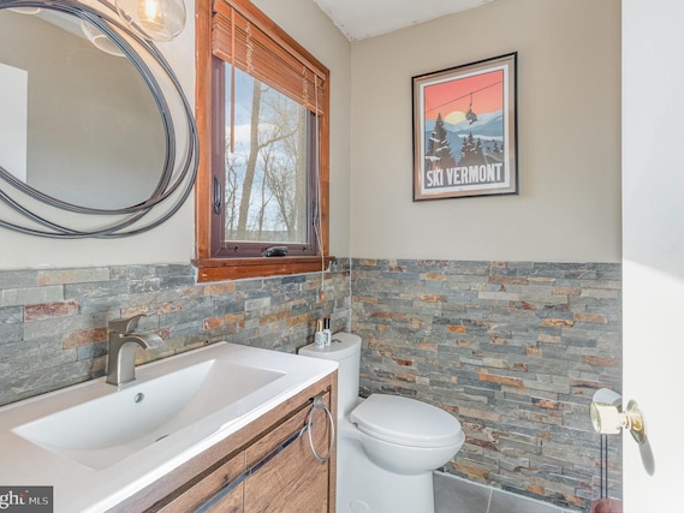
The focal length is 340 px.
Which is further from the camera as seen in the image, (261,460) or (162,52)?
(162,52)

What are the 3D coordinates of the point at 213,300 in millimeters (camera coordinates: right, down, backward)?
(-494, 171, -1324)

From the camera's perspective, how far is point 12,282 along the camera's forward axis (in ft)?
2.73

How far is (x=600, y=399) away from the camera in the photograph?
1245mm

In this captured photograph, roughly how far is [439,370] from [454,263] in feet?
2.10

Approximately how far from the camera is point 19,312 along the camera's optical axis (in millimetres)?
843

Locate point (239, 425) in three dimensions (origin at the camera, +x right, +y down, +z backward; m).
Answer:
(-0.22, 0.37, -0.75)

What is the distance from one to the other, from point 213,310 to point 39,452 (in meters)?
0.70

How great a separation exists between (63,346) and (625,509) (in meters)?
1.33

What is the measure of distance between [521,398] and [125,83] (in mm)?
2189

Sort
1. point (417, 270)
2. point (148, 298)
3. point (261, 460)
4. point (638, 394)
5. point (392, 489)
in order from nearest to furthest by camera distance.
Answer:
point (638, 394), point (261, 460), point (148, 298), point (392, 489), point (417, 270)

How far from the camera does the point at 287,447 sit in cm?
91

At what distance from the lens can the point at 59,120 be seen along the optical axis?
3.06 feet

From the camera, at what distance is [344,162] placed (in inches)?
87.4

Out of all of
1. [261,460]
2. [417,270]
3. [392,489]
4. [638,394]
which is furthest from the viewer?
[417,270]

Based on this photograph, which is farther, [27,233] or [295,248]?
[295,248]

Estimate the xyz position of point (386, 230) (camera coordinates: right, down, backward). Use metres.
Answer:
(0.29, -0.17, -2.16)

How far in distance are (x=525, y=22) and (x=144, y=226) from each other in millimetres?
2100

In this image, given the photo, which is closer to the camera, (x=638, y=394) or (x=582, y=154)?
(x=638, y=394)

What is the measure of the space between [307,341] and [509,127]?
1595 millimetres

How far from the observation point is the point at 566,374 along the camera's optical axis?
65.5 inches

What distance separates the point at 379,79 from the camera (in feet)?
7.19

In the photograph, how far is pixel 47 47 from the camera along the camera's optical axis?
0.91m
